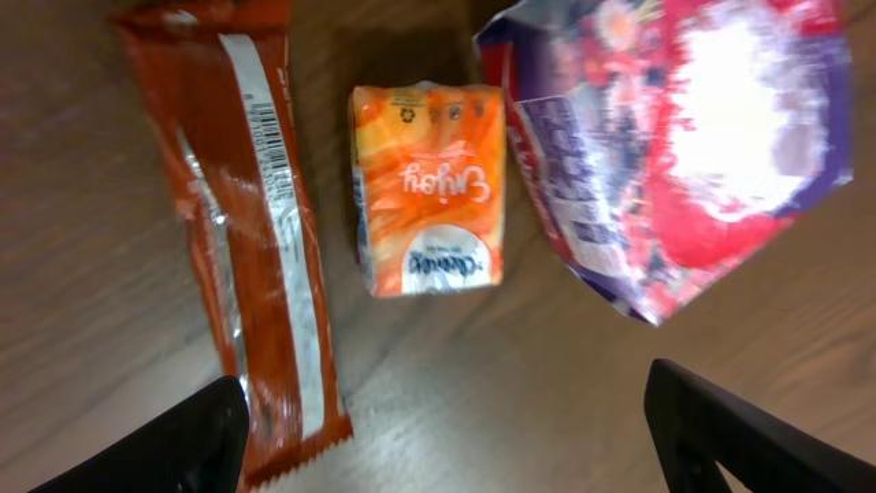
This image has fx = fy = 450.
How wide does the orange packet located at (427, 128) measure? In centimeters, please. Round it. 5
Can u tell how long the orange packet located at (427, 128) is
In centimeters, please. Round it. 7
Find the depth of the orange packet located at (427, 128). In centimeters, please. Round it. 15
